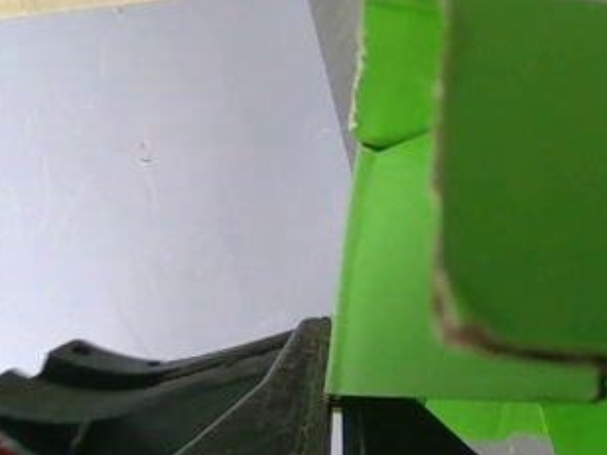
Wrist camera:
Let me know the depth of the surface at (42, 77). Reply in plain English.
The surface at (42, 77) is at a depth of 0.676 metres.
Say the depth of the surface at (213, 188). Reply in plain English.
From where the picture was taken, the surface at (213, 188) is about 0.695 metres away.
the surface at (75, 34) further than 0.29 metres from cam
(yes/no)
yes
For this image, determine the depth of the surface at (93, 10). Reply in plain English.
The surface at (93, 10) has a depth from the camera of 0.674 metres.
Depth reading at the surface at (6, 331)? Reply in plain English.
From where the picture was taken, the surface at (6, 331) is about 0.694 metres away.
